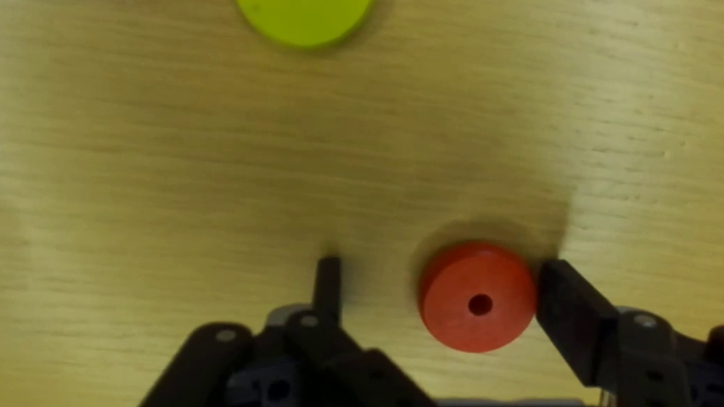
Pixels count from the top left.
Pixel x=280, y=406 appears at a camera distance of 11.5 centimeters.
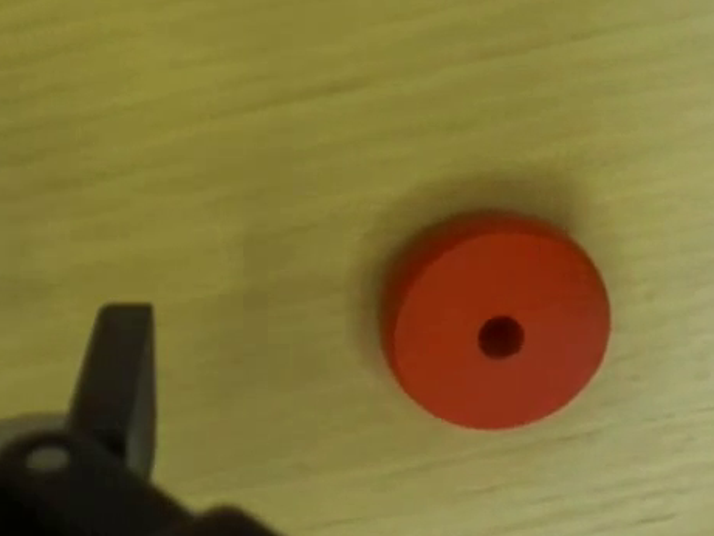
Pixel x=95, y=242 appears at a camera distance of 18.2 centimeters.
